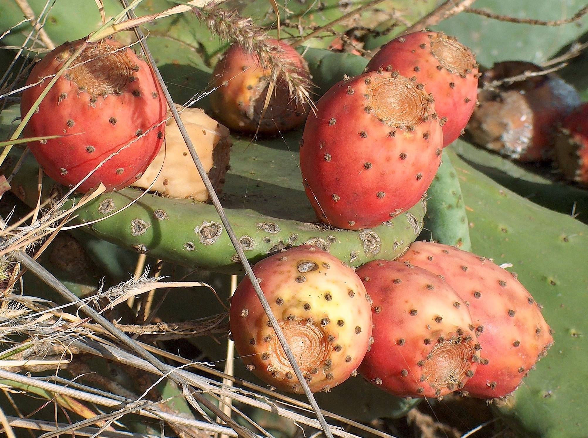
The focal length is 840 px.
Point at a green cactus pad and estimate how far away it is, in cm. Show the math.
Location: (247, 211)
Edges: (15, 191), (421, 223)
Span in pixels = sqrt((421 - 15)^2 + (223 - 191)^2) = 407 px
Real span ≈ 16.6 cm
Depth = focal length * real span / span in pixels = 840 * 16.6 / 407 = 34.3 cm
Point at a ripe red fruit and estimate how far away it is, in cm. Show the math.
Location: (369, 150)
Edges: (330, 224), (407, 79)
Span in pixels = sqrt((407 - 330)^2 + (224 - 79)^2) = 164 px
Real span ≈ 6.4 cm
Depth = focal length * real span / span in pixels = 840 * 6.4 / 164 = 32.8 cm
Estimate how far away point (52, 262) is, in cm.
41.5
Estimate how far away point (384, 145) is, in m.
0.318
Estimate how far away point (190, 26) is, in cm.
52.0
